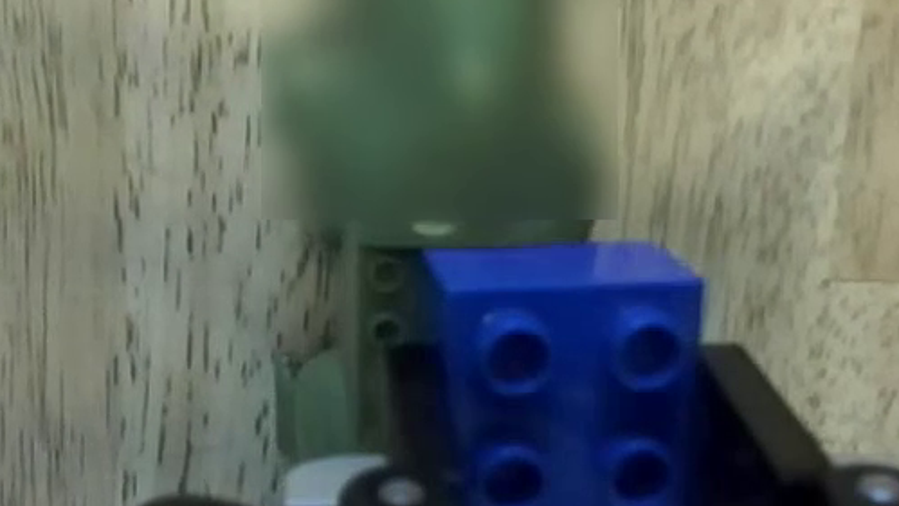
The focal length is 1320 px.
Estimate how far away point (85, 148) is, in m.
0.221
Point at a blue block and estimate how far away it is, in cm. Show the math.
Location: (573, 388)
Opposite edges: (443, 390), (698, 378)
Apparent size = √((698 - 443)² + (390 - 378)²) = 255 px
Physical size ≈ 3.1 cm
Depth = focal length × physical size / apparent size = 1320 × 3.1 / 255 = 16.0 cm
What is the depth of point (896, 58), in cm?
23.6
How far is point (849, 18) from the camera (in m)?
0.234
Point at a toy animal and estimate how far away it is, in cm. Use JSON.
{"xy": [451, 49], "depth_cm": 16.9}
